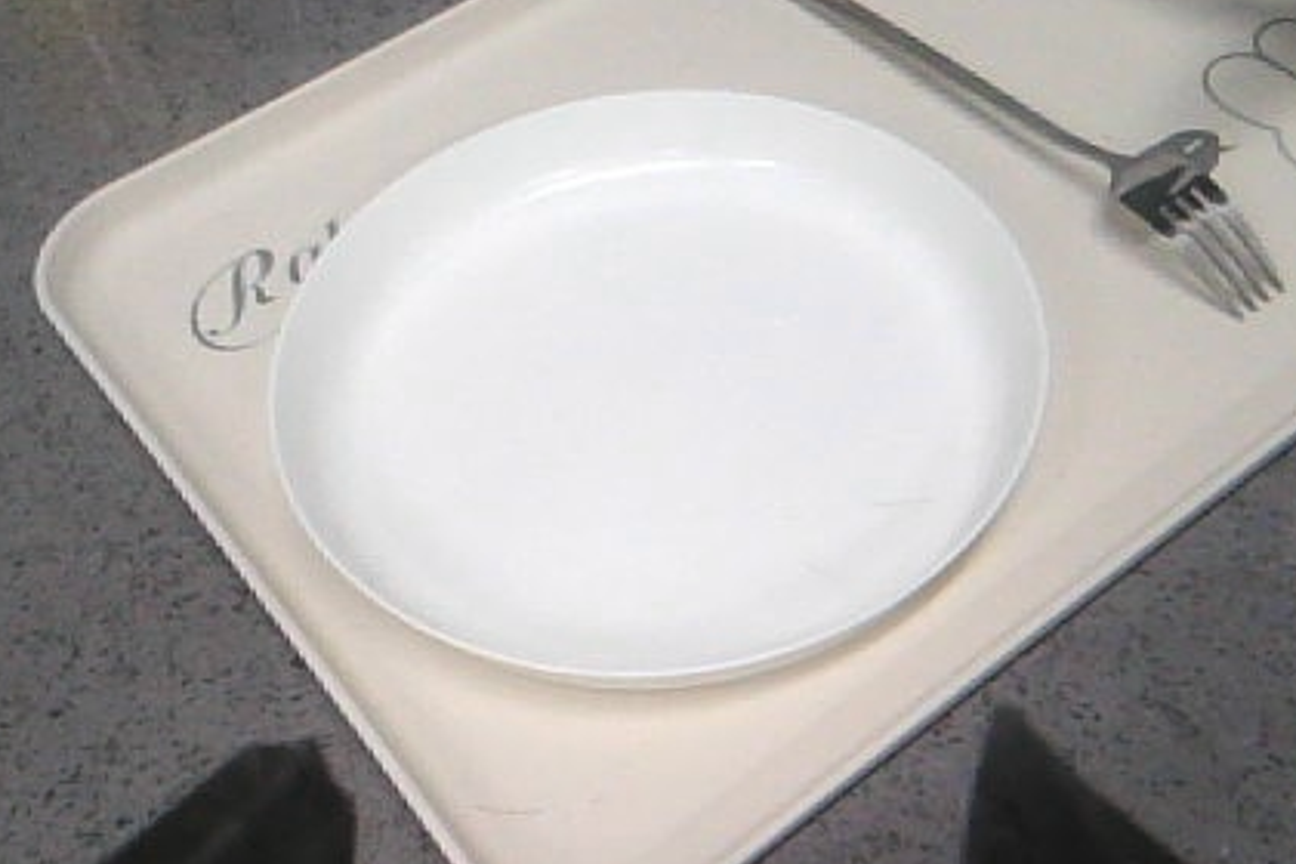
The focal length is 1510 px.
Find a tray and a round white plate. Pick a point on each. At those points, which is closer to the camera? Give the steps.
Tray: pixel (1149, 13), depth ~ 45.1 cm
Round white plate: pixel (661, 378), depth ~ 37.8 cm
Depths: 37.8 < 45.1
Closer: round white plate
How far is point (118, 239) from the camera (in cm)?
42.4
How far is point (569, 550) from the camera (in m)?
0.348
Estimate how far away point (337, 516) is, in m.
0.351
